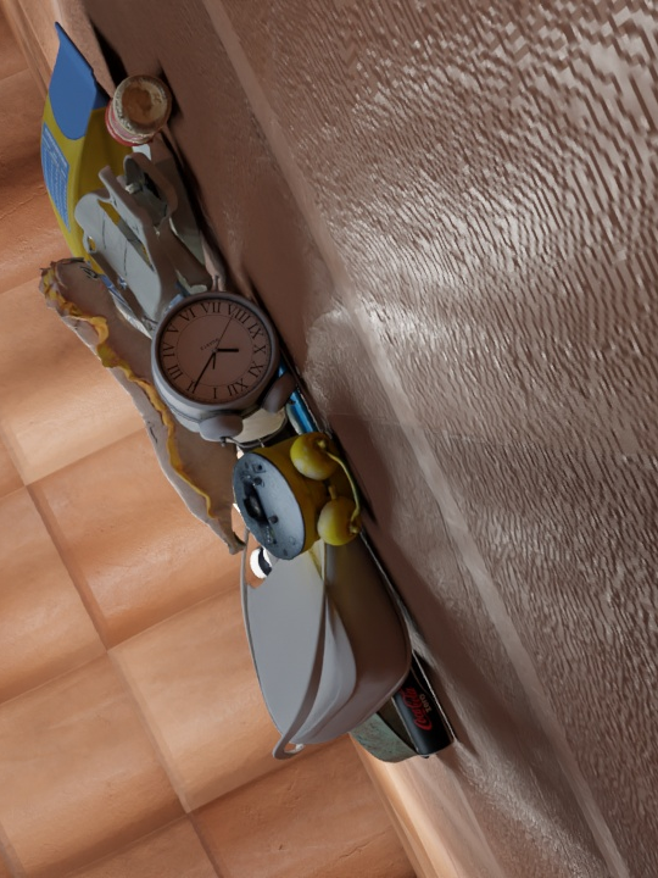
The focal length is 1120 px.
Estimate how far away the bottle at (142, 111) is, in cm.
79.7
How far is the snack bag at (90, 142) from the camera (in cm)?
105.2
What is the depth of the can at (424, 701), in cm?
89.6
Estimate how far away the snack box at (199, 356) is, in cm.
125.3
